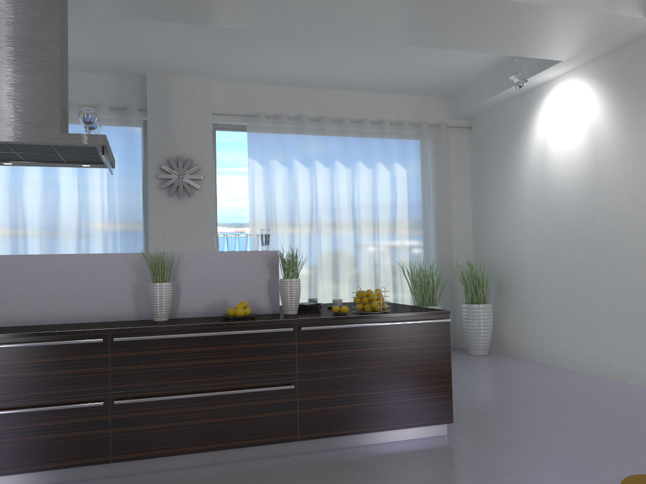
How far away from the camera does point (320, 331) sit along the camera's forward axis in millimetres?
3563

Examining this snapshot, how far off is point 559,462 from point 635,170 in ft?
10.3

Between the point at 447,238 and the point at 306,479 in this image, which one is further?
the point at 447,238

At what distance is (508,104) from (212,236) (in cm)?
403

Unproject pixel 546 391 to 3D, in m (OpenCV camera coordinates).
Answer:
(2.01, 1.35, 5.04)

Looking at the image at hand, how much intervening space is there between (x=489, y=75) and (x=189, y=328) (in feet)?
17.2

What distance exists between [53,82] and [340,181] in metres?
4.14

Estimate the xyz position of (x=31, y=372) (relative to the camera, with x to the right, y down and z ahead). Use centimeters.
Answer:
(-161, 72, 308)

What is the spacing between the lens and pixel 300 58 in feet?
20.5

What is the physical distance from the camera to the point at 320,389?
11.6ft

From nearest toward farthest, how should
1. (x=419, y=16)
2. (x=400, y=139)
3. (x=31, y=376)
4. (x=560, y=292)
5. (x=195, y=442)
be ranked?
(x=31, y=376) < (x=195, y=442) < (x=419, y=16) < (x=560, y=292) < (x=400, y=139)

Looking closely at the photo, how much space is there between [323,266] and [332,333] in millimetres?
3588

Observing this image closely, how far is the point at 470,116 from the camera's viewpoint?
7730 millimetres

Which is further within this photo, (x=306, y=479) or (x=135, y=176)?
(x=135, y=176)

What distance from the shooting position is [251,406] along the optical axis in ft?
11.2

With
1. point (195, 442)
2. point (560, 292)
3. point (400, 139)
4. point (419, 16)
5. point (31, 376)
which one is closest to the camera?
point (31, 376)

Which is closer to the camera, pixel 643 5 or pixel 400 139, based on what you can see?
pixel 643 5

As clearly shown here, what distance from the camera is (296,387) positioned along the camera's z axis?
350 centimetres

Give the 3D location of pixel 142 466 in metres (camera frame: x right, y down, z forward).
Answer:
(-1.06, 1.31, 3.28)

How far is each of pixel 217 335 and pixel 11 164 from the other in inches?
91.5

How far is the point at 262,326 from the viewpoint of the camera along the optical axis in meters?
3.46

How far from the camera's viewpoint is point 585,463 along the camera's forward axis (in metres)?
3.24

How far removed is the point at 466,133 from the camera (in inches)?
313
